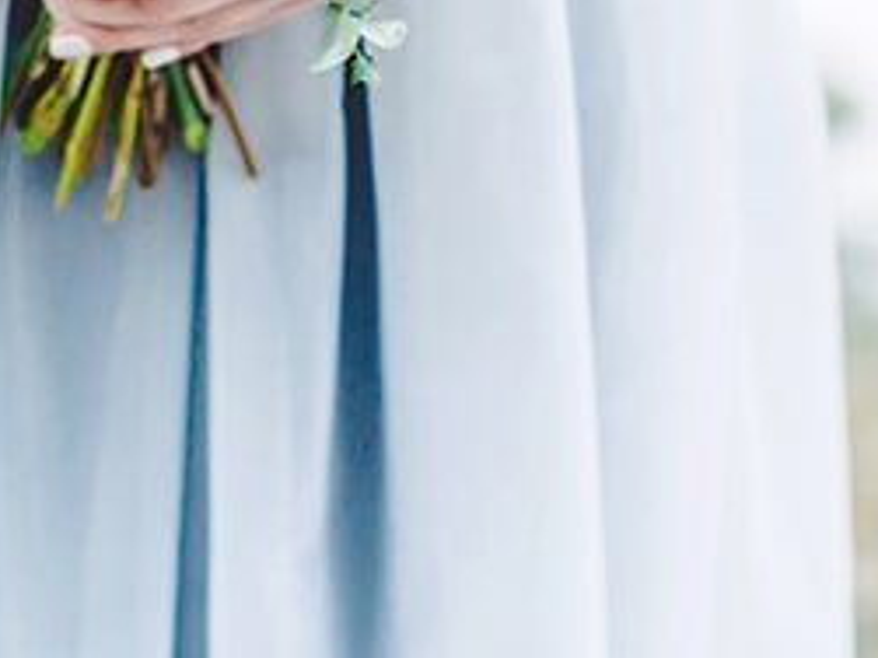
* **the bouquet stem bundle camera range:** 173 cm.
* **the surface at column 659, row 194 depth:** 176 cm.
* **the surface at column 729, row 400 distance from viewpoint:** 181 cm.
* **the surface at column 432, row 215 distance from viewpoint:** 171 cm.
* **viewer distance to the surface at column 218, row 425:** 171 cm.
